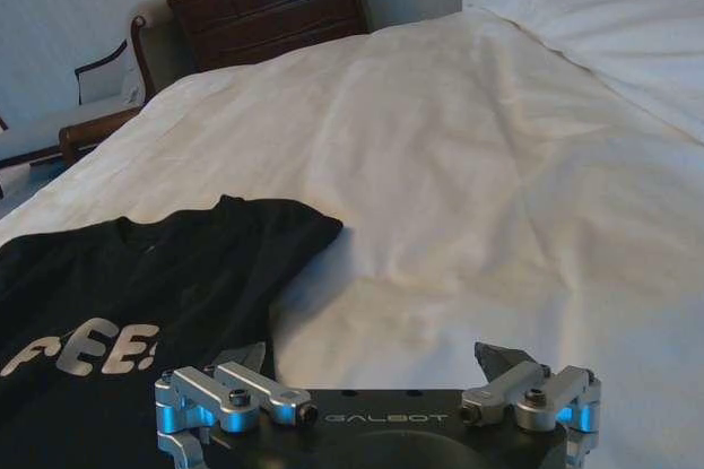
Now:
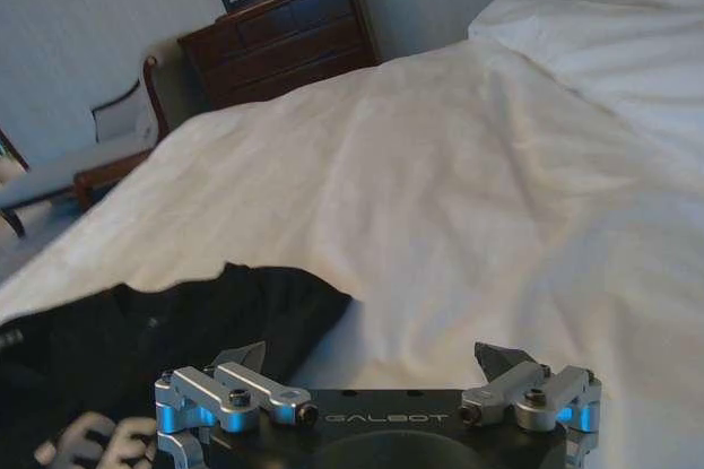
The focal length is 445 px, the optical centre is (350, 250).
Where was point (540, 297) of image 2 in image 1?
[516, 219]
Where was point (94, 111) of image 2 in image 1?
[78, 72]
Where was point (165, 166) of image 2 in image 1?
[157, 119]
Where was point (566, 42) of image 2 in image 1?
[555, 7]
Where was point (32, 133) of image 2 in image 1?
[10, 92]
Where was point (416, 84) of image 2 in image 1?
[409, 47]
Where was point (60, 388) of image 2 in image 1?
[62, 302]
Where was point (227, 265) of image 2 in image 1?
[223, 196]
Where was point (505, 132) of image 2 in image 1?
[492, 89]
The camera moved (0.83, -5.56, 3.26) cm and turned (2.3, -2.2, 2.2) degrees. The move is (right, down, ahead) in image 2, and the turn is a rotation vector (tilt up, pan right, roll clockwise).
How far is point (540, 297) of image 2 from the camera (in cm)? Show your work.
Same point in image 1: (516, 219)
Lens distortion: small
Without the rotation = (516, 219) rotated by (-2.3, 2.2, -2.2) degrees = (534, 230)
Disparity in y = 230 - 297 = -67 px
Pixels from centre = 230 - 250 = -20 px
Depth = (focal length · move down - pixels from centre · move ahead) / disparity = (445 · (-5.56) - (-20) · 3.26) / (-67) = (-2474.2 - (-65.2)) / (-67) = -2409 / (-67) = 36.0 cm
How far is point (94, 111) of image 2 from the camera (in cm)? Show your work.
Same point in image 1: (78, 72)
Lens distortion: small
Without the rotation = (78, 72) rotated by (-2.3, 2.2, -2.2) degrees = (99, 106)
Disparity in x = 99 - 94 = 5 px, too small to triangulate
Depth ≈ 355.2 cm
